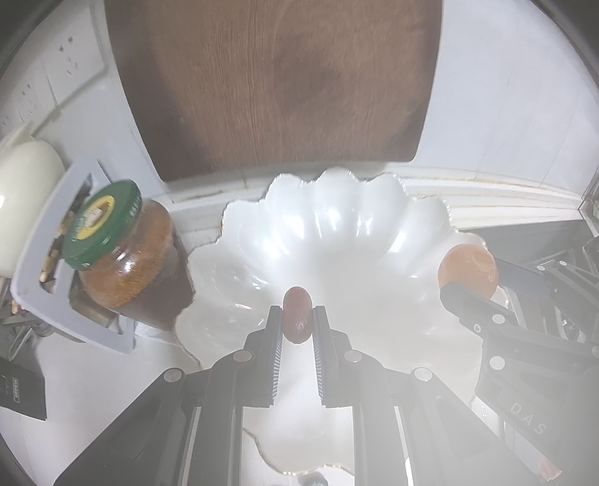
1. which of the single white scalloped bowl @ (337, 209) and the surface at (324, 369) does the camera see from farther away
single white scalloped bowl @ (337, 209)
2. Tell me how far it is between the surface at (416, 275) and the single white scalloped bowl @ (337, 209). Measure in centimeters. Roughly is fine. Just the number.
12
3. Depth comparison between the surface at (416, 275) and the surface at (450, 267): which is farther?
surface at (416, 275)
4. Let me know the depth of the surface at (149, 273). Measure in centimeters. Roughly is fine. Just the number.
14
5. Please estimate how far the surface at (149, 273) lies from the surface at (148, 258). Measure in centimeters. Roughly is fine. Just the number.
1
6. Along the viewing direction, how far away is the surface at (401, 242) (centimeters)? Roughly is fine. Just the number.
24
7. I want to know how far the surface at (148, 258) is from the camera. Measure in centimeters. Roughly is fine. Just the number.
14
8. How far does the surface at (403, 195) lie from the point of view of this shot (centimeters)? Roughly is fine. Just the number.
23
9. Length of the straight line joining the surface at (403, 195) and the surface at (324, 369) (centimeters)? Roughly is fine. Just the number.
22
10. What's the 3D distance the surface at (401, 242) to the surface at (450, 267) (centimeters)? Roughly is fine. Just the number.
13
